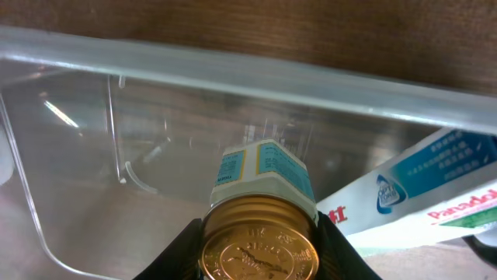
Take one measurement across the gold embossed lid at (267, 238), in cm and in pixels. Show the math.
True size: about 3.2 cm
Opposite edges: (203, 238), (309, 238)
Size in pixels = 309 - 203 = 106 px
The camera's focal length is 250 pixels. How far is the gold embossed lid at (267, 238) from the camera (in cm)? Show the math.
Depth = focal length * true size / size in pixels = 250 * 3.2 / 106 = 7.5 cm
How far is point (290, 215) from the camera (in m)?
0.078
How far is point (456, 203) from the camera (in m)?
0.091
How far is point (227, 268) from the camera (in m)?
0.077
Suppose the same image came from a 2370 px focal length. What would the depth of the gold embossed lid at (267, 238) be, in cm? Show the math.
Depth = focal length * true size / size in pixels = 2370 * 3.2 / 106 = 71.5 cm
